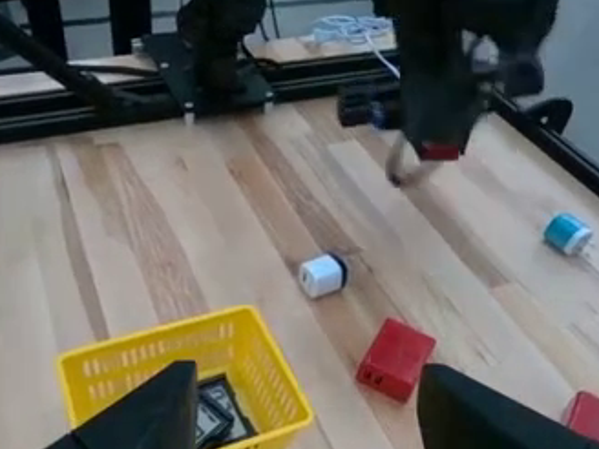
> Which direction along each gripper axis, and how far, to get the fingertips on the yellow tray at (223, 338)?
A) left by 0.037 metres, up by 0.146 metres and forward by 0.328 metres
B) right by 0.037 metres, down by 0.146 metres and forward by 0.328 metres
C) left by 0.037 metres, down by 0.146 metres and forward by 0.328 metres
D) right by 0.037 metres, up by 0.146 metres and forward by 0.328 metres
C) left by 0.037 metres, down by 0.146 metres and forward by 0.328 metres
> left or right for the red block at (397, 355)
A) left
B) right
B) right
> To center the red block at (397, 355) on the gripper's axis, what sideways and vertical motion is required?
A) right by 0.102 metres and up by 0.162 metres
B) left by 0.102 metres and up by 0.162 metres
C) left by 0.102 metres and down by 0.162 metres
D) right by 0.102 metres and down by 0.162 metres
D) right by 0.102 metres and down by 0.162 metres
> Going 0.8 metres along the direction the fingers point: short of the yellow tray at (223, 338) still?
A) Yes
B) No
B) No
